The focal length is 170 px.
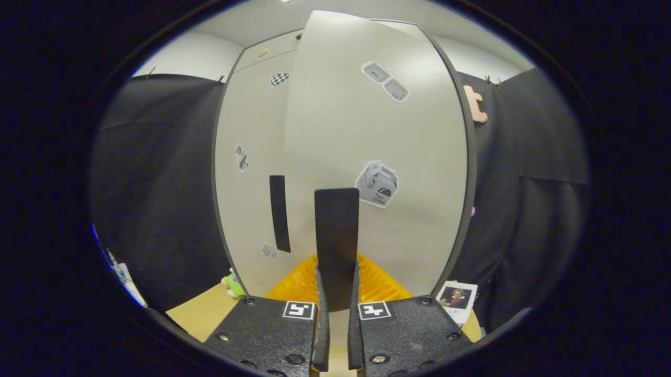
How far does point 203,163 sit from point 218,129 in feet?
2.162

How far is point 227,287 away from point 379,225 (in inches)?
31.15

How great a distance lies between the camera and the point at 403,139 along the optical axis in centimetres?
20.4

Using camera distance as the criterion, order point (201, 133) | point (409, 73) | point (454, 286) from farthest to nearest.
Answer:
point (201, 133), point (454, 286), point (409, 73)

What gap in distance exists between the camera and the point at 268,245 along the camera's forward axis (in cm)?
32.1

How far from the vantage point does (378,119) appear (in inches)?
8.01

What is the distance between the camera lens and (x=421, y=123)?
0.196 meters

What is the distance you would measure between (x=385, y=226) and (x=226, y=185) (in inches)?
13.30

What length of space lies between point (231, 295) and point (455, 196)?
85.3 cm

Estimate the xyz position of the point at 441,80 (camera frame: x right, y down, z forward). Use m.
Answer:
(0.169, -0.206, 0.174)

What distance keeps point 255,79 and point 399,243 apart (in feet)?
1.574

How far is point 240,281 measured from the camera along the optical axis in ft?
1.300

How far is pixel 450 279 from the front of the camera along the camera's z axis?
2.441 feet

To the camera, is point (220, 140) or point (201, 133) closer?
point (220, 140)

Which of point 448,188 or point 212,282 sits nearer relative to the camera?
point 448,188

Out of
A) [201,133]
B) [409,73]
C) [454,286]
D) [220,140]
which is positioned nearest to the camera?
[409,73]

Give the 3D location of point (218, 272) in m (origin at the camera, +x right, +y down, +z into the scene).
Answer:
(-0.820, 0.625, 0.831)

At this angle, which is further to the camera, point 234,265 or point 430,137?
point 234,265

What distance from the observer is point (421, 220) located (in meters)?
0.225

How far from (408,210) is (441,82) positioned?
9.66 inches

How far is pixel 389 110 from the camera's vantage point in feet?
0.651

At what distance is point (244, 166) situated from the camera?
11.78 inches

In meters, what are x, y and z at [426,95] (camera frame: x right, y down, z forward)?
(0.133, -0.164, 0.185)
